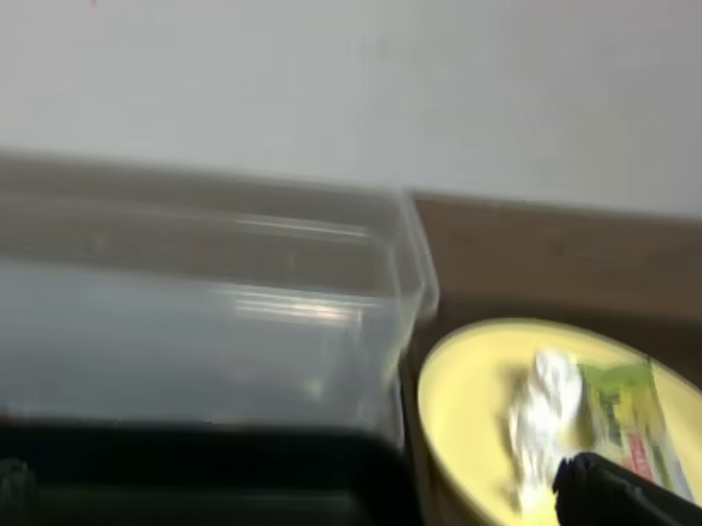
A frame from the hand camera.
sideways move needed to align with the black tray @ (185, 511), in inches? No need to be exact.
left: 2 inches
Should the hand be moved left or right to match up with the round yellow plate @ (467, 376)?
right
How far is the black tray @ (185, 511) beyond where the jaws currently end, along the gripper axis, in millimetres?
118 millimetres
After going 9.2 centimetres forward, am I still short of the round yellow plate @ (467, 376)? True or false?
true
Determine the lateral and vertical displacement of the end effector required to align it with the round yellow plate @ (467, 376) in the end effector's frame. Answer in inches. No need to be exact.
right: 4 inches; down: 5 inches
